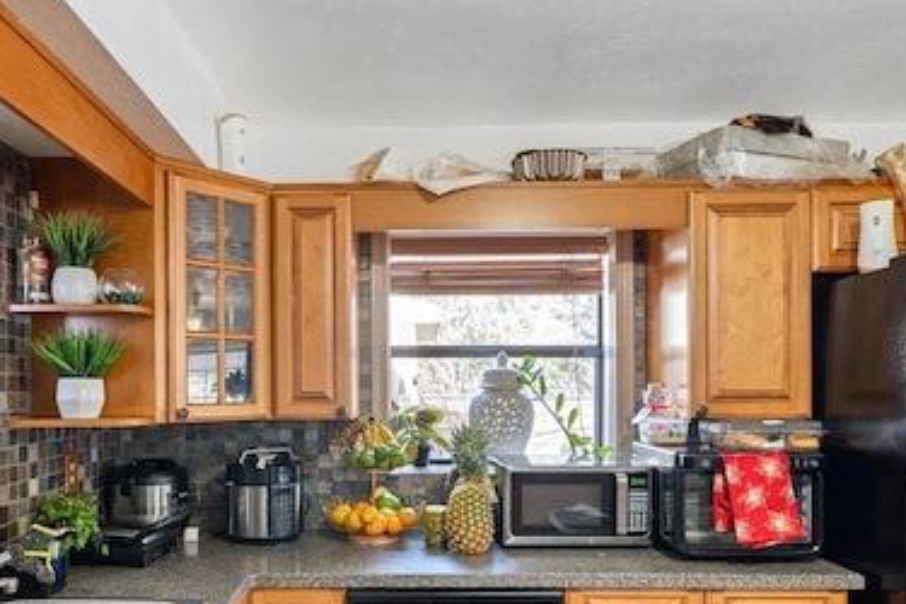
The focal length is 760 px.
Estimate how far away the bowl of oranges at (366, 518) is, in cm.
265.0
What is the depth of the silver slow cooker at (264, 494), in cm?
264.1
